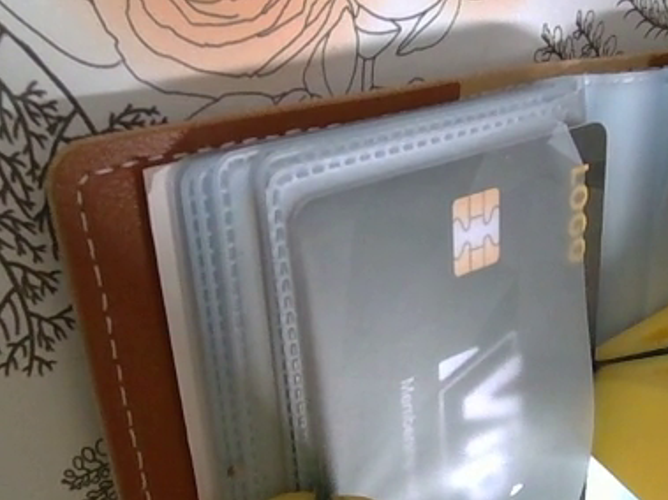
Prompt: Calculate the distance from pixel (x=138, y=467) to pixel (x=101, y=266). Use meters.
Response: 0.026

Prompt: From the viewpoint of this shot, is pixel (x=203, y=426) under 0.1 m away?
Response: yes

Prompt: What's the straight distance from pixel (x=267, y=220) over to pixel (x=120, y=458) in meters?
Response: 0.033

